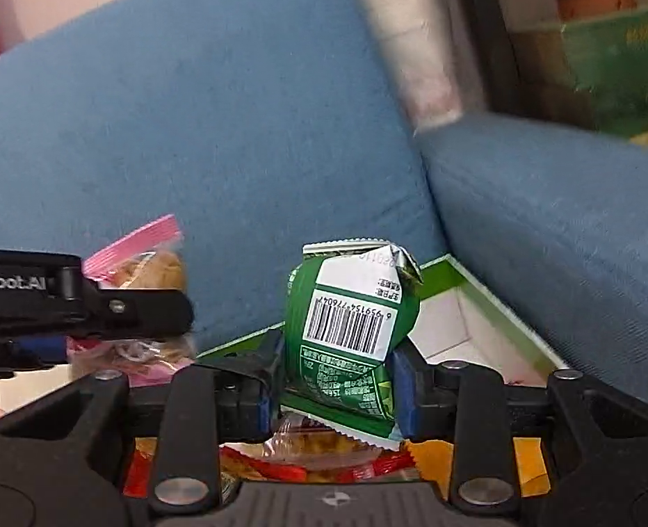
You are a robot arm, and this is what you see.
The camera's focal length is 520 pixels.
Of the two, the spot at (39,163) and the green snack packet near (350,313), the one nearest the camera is the green snack packet near (350,313).
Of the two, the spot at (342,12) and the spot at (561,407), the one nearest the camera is the spot at (561,407).
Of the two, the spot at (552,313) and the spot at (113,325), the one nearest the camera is the spot at (113,325).
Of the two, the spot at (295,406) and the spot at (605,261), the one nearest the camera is the spot at (295,406).
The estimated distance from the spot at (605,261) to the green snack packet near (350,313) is 0.109 m.
